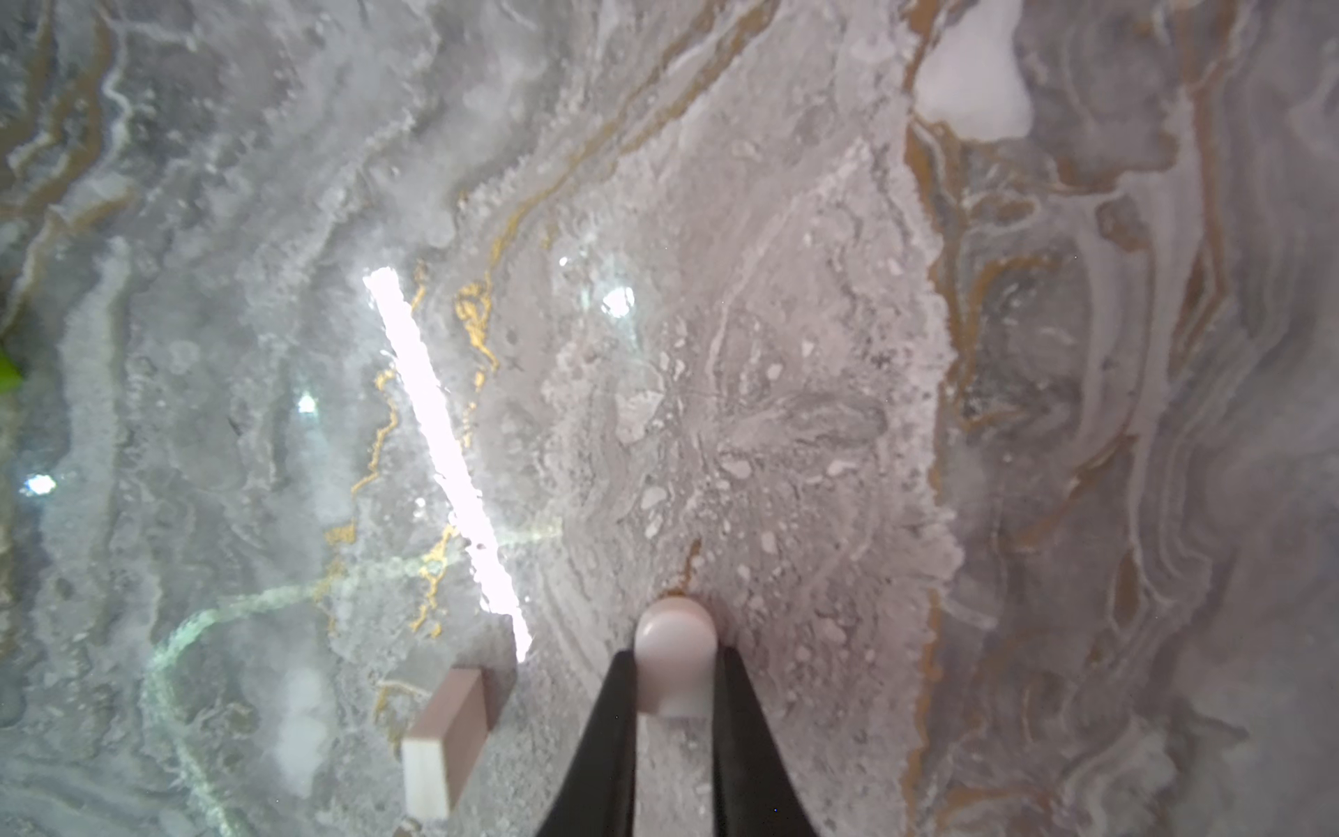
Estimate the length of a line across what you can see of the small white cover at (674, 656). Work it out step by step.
Real size ≈ 1.5 cm
Opposite edges: (633, 652), (714, 661)
Size in pixels = sqrt((714 - 633)^2 + (661 - 652)^2) = 81 px
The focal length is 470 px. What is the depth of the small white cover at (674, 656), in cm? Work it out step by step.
Depth = focal length * real size / size in pixels = 470 * 1.5 / 81 = 8.7 cm
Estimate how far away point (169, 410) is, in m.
0.091
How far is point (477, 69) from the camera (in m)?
0.077
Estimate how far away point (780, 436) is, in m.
0.087
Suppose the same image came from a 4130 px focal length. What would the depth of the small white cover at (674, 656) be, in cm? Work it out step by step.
Depth = focal length * real size / size in pixels = 4130 * 1.5 / 81 = 76.5 cm
